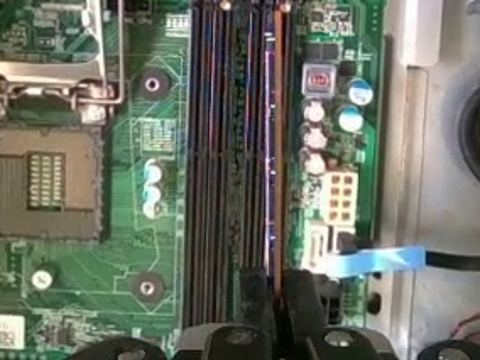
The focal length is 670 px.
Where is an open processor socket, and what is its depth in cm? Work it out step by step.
Pixel: (46, 180)
Edge pixels: (45, 237), (48, 129)
Size in pixels = sqrt((48 - 45)**2 + (237 - 129)**2) = 108 px
Physical size ~ 3.9 cm
Depth = focal length * physical size / size in pixels = 670 * 3.9 / 108 = 24.2 cm
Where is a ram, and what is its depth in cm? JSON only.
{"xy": [274, 146], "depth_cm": 22.8}
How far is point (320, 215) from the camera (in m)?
0.235
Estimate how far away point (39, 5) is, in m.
0.236
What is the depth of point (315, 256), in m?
0.235
